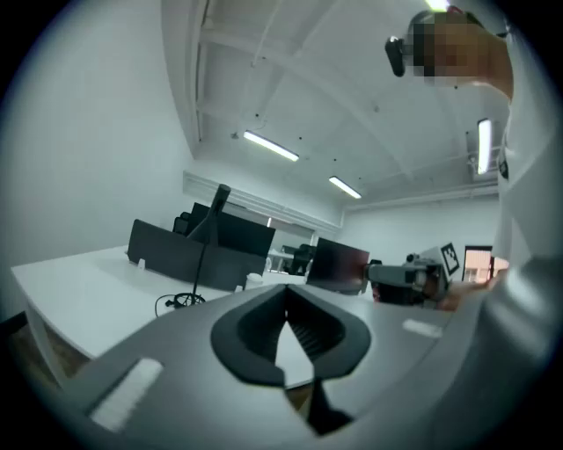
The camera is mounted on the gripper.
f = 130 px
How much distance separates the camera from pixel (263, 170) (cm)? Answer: 385
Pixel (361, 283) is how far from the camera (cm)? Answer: 107
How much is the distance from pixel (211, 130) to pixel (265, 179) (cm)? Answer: 206
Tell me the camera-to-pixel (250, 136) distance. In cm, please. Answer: 229
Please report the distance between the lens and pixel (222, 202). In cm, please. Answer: 45
